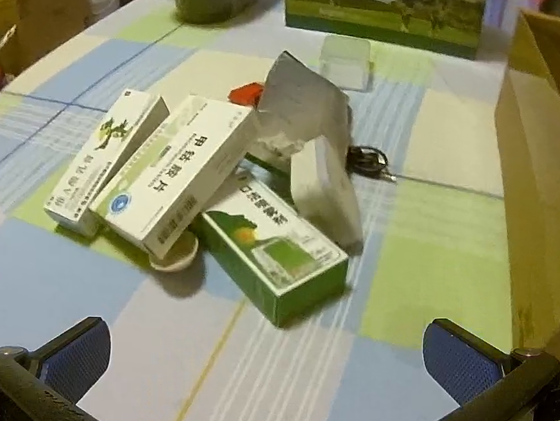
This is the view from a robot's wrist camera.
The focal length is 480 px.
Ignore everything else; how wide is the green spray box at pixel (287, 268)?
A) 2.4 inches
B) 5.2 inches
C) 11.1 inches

A

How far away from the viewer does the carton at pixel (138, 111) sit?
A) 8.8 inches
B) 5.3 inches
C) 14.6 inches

C

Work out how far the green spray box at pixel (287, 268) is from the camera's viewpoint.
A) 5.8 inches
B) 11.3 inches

B

